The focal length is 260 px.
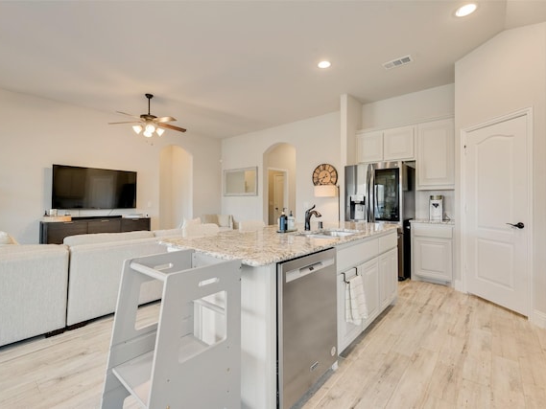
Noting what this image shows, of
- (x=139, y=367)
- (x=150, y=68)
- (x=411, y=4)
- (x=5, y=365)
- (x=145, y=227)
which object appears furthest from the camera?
(x=145, y=227)

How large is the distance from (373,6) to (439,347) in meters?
3.04

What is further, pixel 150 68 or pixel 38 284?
pixel 150 68

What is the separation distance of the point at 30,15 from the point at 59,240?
3.35 metres

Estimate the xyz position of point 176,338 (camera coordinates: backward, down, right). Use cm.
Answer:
(-106, 54, -39)

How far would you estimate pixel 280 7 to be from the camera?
242 centimetres

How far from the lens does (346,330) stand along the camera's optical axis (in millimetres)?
1988

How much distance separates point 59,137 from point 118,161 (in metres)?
1.00

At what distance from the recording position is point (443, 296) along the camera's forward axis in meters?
3.21

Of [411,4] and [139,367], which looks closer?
[139,367]

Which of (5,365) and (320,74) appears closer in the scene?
(5,365)

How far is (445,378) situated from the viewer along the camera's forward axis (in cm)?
173

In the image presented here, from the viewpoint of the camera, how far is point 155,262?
144cm

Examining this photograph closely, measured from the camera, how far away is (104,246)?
2.60 m

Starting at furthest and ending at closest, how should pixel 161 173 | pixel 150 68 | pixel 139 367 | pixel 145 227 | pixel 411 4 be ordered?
pixel 161 173, pixel 145 227, pixel 150 68, pixel 411 4, pixel 139 367

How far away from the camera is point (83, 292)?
2.48 m

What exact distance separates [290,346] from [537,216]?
9.07 feet

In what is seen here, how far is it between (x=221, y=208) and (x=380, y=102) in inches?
191

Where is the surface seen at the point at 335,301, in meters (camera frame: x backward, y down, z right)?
(-1.79, 0.67, 0.43)

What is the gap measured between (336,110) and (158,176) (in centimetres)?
423

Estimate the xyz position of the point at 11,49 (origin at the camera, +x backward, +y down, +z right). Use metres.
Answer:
(-3.16, -1.83, -3.08)

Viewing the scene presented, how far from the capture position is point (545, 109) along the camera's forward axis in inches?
95.1

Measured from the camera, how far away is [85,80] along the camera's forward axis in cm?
394
